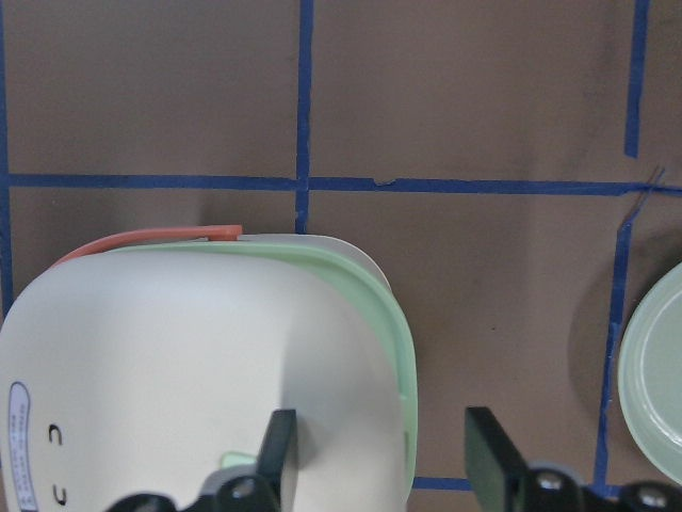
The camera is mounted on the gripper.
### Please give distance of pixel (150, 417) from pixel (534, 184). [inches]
~12.3 inches

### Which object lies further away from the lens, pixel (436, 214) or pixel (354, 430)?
pixel (436, 214)

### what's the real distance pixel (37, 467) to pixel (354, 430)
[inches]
~5.7 inches

